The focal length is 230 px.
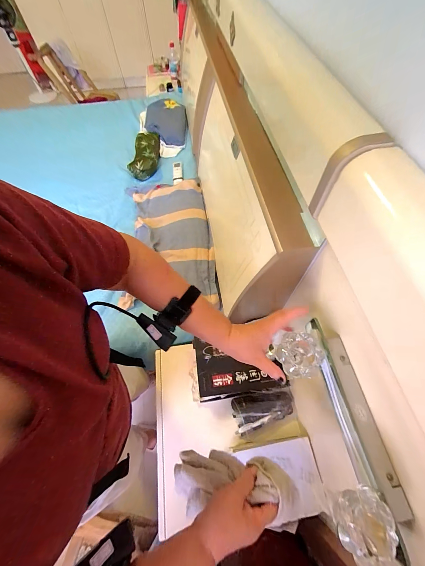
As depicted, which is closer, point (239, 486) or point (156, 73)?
point (239, 486)

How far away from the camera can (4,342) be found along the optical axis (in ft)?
0.596

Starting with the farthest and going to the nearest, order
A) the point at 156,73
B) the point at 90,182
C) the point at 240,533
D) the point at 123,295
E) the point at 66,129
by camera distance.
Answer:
the point at 156,73 → the point at 66,129 → the point at 90,182 → the point at 123,295 → the point at 240,533

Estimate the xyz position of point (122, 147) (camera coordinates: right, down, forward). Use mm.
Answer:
(-531, -802, 1354)

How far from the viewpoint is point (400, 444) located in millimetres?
318

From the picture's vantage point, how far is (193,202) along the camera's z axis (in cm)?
105.8

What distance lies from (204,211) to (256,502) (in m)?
0.898

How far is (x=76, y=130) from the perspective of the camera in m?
1.596

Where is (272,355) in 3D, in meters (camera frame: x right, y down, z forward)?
(0.094, 0.113, 0.361)

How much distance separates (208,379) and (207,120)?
3.849 feet

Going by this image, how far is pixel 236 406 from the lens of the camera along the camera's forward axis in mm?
668

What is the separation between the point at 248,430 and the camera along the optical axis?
2.179 feet

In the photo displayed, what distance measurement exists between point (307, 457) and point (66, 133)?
2.177 metres

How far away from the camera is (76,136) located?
1574mm

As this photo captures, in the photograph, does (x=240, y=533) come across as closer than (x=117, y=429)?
Yes

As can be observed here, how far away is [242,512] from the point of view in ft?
1.004

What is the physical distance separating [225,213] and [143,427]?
1022 millimetres

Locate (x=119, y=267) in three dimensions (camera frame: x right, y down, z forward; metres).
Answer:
(-0.127, -0.021, 0.315)

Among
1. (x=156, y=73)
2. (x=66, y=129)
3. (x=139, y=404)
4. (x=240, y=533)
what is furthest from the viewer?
(x=156, y=73)

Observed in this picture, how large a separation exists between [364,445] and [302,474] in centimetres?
34.0

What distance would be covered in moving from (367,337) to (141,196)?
3.497 ft

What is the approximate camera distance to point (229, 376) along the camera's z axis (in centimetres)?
67.5

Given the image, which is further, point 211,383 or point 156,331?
point 211,383
